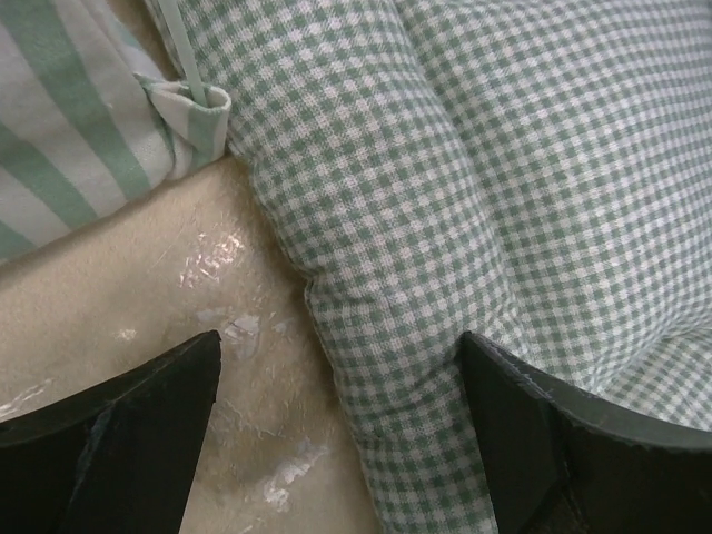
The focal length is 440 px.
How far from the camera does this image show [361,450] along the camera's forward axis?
155 millimetres

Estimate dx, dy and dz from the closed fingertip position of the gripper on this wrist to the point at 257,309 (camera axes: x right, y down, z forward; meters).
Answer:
(-0.031, -0.010, 0.012)

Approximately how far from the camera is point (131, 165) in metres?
0.122

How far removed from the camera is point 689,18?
0.650 ft

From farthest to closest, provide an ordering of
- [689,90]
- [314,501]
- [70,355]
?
[689,90] → [314,501] → [70,355]

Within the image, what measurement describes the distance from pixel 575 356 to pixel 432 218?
7.6cm

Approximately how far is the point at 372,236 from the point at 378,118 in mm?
35

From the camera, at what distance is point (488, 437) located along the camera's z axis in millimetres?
117

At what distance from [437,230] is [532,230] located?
4.2 cm

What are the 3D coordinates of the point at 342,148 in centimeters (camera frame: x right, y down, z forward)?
(-0.6, -3.5, 12.5)

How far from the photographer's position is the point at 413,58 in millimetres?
149

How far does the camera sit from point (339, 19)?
12.8cm

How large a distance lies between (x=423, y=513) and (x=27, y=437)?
0.372ft

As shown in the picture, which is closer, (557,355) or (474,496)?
(474,496)

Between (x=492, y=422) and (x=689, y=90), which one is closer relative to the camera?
(x=492, y=422)

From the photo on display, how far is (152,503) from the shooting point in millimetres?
99

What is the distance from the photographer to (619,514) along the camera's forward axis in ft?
0.201

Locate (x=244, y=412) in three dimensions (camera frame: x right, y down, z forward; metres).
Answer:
(-0.043, 0.051, 0.155)

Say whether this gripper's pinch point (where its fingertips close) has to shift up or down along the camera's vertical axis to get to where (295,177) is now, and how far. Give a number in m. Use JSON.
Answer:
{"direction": "up", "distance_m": 0.052}

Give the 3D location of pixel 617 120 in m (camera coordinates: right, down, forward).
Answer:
(0.092, -0.054, 0.156)

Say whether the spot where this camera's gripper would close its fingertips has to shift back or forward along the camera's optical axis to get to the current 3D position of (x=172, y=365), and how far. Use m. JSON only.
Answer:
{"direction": "back", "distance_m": 0.037}

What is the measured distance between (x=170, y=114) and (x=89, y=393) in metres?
0.074

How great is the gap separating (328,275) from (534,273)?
2.96 inches

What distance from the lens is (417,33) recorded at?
0.515ft

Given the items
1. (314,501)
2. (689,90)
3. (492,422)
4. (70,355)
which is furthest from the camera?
(689,90)

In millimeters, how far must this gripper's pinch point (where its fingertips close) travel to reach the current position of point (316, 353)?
23

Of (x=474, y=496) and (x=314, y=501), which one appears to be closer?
(x=474, y=496)
